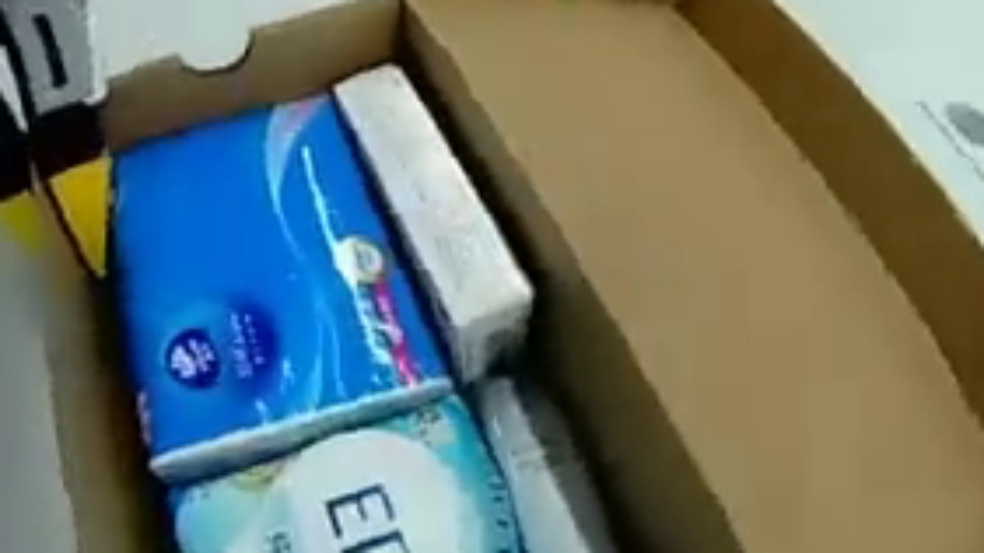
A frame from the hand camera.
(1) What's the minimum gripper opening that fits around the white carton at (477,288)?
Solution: Approximately 29 mm.
